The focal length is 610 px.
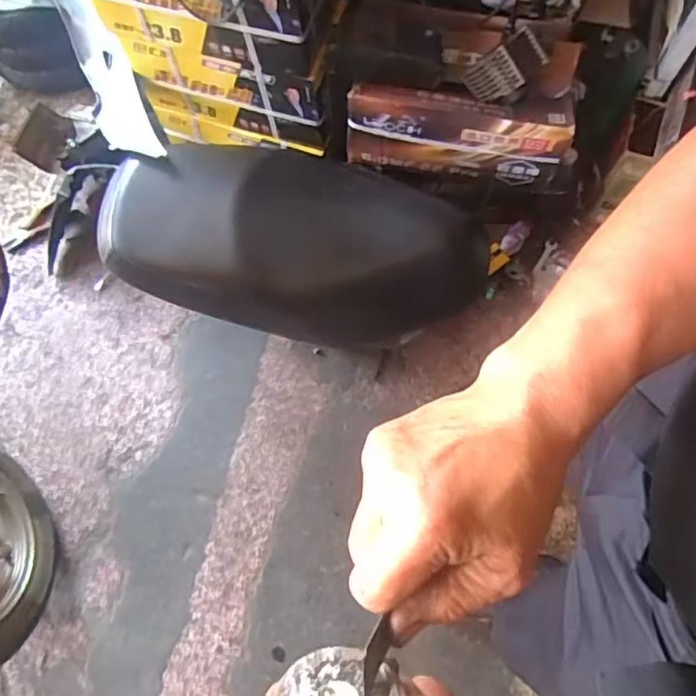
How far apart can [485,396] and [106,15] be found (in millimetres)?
1078

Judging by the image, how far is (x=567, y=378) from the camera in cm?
27.4

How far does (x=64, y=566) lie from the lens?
1202mm

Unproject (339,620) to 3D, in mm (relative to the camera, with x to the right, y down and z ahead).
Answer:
(-17, 515, 1187)

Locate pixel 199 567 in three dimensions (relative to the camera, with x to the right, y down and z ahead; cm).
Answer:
(-28.5, 41.8, 119.0)

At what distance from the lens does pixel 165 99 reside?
47.74 inches

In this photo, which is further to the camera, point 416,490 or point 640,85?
point 640,85

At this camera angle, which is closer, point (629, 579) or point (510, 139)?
point (629, 579)

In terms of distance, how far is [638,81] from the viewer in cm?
111.0

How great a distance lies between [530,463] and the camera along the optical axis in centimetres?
25.9

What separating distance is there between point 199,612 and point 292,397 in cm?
43.9

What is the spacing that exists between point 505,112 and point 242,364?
711 millimetres

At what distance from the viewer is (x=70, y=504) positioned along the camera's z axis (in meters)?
1.23

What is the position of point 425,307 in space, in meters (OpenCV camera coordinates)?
(0.137, -0.075, 1.081)

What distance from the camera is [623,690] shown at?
352mm

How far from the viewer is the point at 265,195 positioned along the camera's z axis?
3.449ft

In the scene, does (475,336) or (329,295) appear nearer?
(329,295)

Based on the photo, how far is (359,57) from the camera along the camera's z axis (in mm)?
1001

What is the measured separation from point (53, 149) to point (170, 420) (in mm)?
677

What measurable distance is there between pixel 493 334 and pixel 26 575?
3.283 ft

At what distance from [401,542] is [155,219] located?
89.0 centimetres

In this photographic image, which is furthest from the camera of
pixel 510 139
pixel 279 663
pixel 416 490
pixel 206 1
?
pixel 279 663

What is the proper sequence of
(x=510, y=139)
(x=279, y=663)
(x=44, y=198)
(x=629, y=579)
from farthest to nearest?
1. (x=44, y=198)
2. (x=279, y=663)
3. (x=510, y=139)
4. (x=629, y=579)
